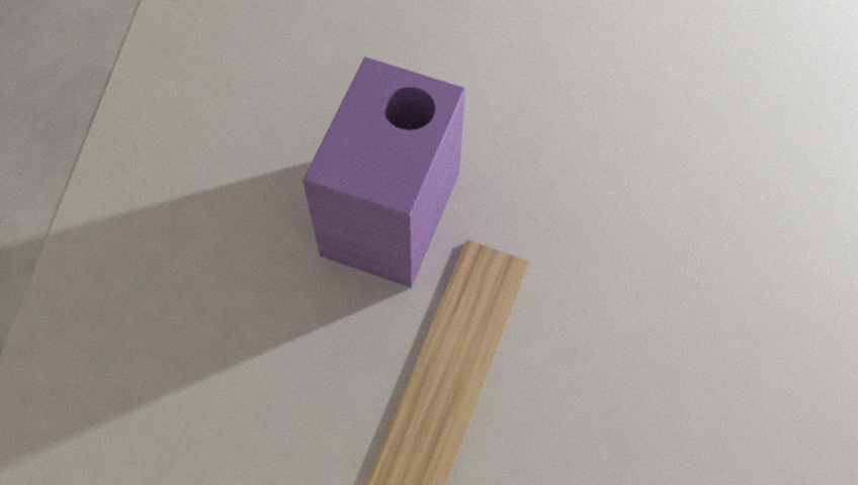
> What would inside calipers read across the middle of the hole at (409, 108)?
2.0 cm.
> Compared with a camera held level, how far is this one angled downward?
64°.
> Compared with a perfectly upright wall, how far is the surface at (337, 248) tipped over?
0°.
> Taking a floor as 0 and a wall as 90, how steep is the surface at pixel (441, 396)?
0°.
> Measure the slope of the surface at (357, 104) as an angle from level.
0°.
